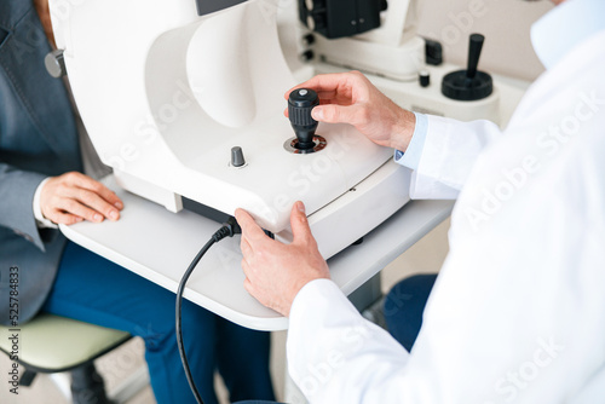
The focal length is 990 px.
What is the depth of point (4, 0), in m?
1.625
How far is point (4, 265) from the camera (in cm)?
167.4
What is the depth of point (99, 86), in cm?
148.9
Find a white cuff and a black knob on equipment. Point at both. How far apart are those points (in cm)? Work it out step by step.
White cuff: at (39, 208), depth ≈ 161.2 cm
Black knob on equipment: at (468, 76), depth ≈ 174.3 cm
Offset in the image plane ≈ 76.0 cm
Depth offset = 174.3 − 161.2 = 13.1 cm
Total distance = √(offset in the image plane² + depth offset²) = √(76.0² + 13.1²) = 77.1 cm
